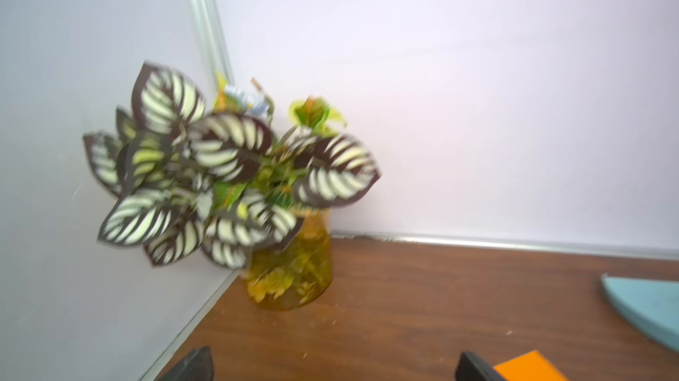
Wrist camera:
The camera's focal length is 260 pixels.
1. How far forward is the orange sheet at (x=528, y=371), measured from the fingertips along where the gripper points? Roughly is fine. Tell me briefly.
10 centimetres or so.
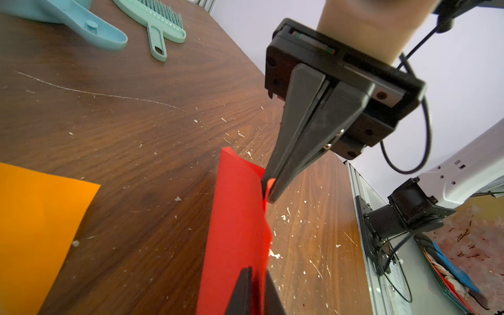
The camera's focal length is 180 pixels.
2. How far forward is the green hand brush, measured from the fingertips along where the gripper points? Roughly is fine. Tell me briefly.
33 centimetres or so.
